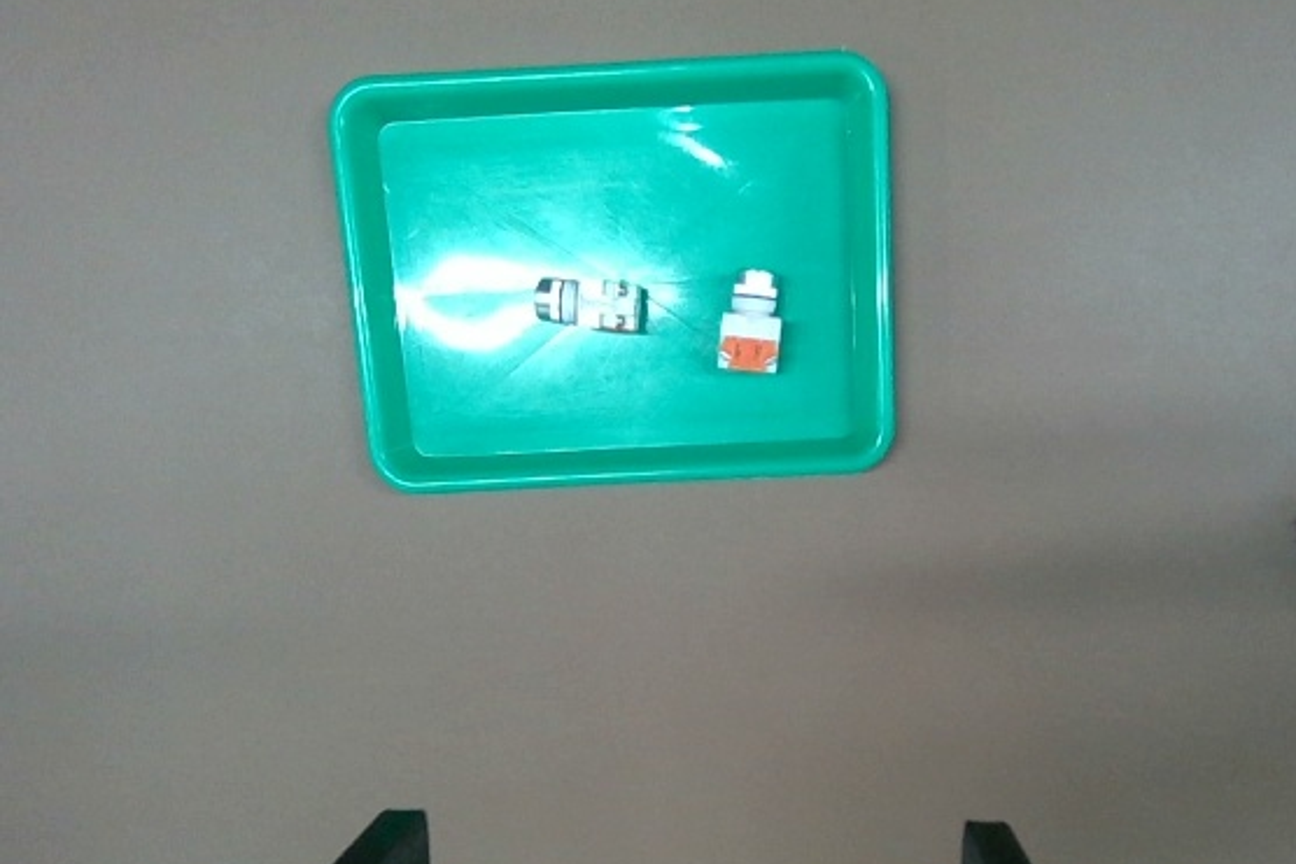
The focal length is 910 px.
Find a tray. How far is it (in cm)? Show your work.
Pixel: (397, 266)
Edge pixels: (353, 289), (888, 259)
Apparent span = sqrt((888 - 353)**2 + (289 - 259)**2) = 536 px
Actual span ~ 33.4 cm
Depth = focal length * actual span / apparent span = 910 * 33.4 / 536 = 56.7 cm
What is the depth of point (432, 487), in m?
0.586
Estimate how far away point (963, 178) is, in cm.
56.8
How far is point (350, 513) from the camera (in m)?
0.608
